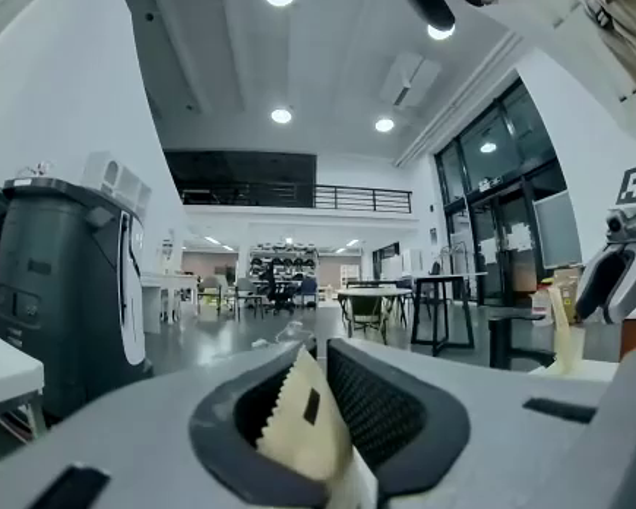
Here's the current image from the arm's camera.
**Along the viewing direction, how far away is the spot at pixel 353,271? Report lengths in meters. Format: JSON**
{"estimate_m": 8.35}

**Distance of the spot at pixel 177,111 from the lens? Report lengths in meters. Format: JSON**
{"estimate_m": 5.85}

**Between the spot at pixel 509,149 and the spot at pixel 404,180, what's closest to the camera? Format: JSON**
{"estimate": "spot at pixel 509,149"}

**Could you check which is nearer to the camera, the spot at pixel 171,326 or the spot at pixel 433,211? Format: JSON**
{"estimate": "spot at pixel 171,326"}

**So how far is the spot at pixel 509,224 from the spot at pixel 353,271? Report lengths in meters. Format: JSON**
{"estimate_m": 5.47}

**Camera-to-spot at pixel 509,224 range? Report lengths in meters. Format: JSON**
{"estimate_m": 3.76}

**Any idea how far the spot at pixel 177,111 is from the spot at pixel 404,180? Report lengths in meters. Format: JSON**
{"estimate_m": 8.30}

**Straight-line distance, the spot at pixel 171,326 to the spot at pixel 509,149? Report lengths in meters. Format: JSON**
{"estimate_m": 7.13}

